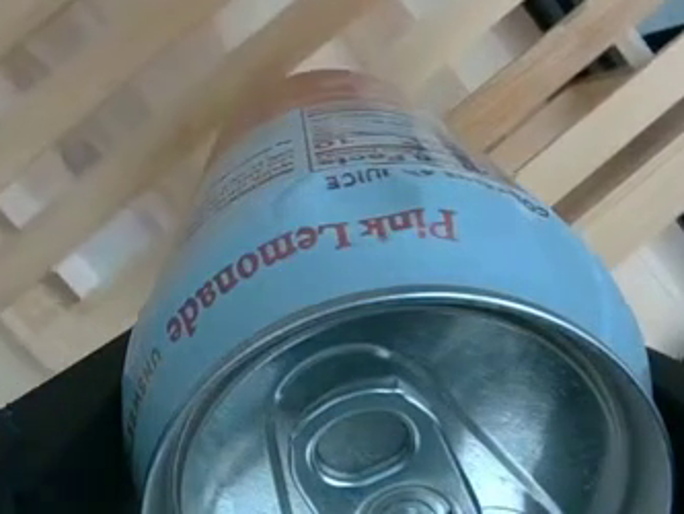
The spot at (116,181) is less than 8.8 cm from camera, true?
No.
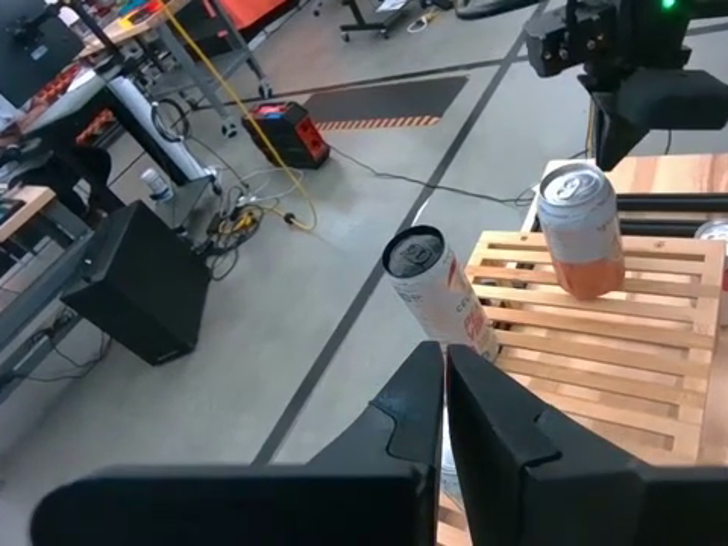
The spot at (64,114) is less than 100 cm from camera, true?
No.
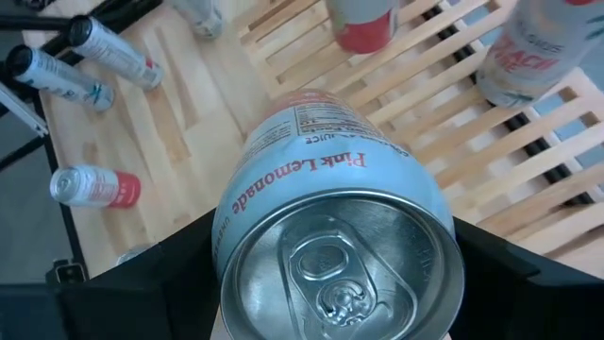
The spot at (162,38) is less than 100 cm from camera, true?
Yes.
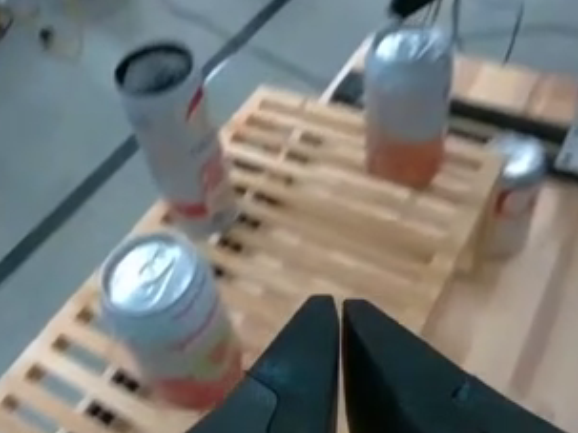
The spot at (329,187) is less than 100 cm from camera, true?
Yes.
